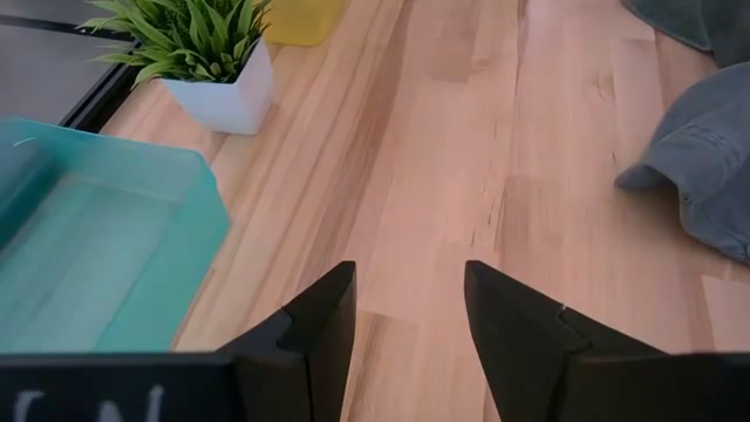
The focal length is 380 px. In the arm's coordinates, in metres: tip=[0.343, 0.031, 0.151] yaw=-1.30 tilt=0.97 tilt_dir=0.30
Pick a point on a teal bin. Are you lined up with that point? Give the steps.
Teal bin: pixel (95, 247)
Going straight down, the gripper lands at: (406, 391)
Offset right in the image ≈ -0.243 m
Offset up in the image ≈ 0.105 m
Image right, in the arm's axes = (cos(yaw), sin(yaw)) = (cos(-1.30), sin(-1.30)) = (0.267, -0.964)
Image up, in the arm's axes = (-sin(yaw), cos(yaw)) = (0.964, 0.267)
Move = offset right × image right + offset up × image up = -0.243 × (0.267, -0.964) + 0.105 × (0.964, 0.267) = (0.036, 0.262) m
Target = tip + move = (0.343, 0.031) + (0.036, 0.262) = (0.379, 0.293) m
Distance to move = √(0.036² + 0.262²) = 0.264 m
Lined up (within 0.02 m)? 0.264 ≥ 0.02, so no
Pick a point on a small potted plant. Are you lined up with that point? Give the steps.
Small potted plant: pixel (212, 59)
Going straight down, the gripper lands at: (406, 391)
Offset right in the image ≈ -0.137 m
Offset up in the image ≈ 0.211 m
Image right, in the arm's axes = (cos(yaw), sin(yaw)) = (cos(-1.30), sin(-1.30)) = (0.267, -0.964)
Image up, in the arm's axes = (-sin(yaw), cos(yaw)) = (0.964, 0.267)
Move = offset right × image right + offset up × image up = -0.137 × (0.267, -0.964) + 0.211 × (0.964, 0.267) = (0.167, 0.188) m
Target = tip + move = (0.343, 0.031) + (0.167, 0.188) = (0.510, 0.219) m
Distance to move = √(0.167² + 0.188²) = 0.251 m
Lined up (within 0.02 m)? 0.251 ≥ 0.02, so no
